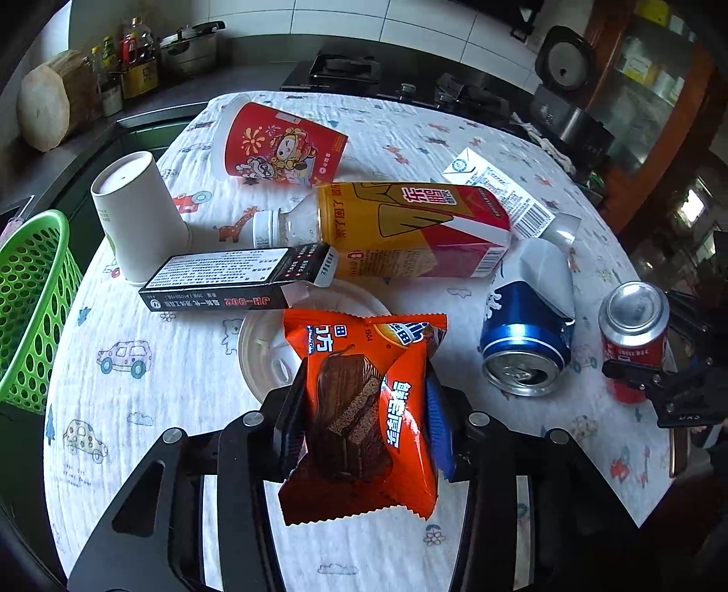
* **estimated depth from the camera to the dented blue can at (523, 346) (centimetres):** 14
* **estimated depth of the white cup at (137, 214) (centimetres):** 13
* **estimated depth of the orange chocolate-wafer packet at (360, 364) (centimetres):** 11
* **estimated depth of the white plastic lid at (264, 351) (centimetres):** 16
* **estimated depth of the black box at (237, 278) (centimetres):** 14
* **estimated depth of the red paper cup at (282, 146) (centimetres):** 21
